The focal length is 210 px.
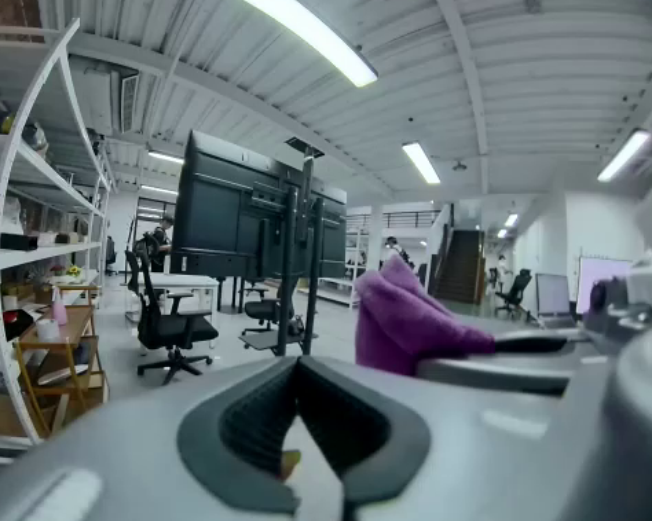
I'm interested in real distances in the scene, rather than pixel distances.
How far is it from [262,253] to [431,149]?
3033 millimetres

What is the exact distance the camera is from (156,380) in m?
1.233

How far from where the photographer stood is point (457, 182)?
3.712m

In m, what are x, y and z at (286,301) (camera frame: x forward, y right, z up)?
(1.013, -0.193, -0.209)

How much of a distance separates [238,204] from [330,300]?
15.253ft

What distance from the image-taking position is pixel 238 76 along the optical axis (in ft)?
5.016

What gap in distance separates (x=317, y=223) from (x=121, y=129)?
3.015 meters

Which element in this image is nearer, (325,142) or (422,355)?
(422,355)

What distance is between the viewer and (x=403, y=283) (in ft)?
0.454

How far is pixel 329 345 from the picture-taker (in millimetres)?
2658

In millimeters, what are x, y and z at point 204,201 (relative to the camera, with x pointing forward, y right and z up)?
(799, -536, 267)

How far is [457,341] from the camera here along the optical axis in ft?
0.365

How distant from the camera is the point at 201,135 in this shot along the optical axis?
776mm

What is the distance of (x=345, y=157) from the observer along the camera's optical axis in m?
3.191

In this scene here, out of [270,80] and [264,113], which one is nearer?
[270,80]

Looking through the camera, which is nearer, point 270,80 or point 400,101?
point 270,80

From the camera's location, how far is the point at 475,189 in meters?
3.711

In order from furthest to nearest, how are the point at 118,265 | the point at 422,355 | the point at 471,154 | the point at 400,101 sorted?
the point at 118,265, the point at 471,154, the point at 400,101, the point at 422,355

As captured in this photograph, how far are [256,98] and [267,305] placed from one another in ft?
7.905

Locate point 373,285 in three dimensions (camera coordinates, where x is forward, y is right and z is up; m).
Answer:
(0.136, 0.031, -0.016)

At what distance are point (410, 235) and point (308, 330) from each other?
4.946 m

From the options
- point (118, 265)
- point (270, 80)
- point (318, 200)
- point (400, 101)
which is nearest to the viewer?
point (318, 200)

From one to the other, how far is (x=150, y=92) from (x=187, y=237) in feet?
8.139
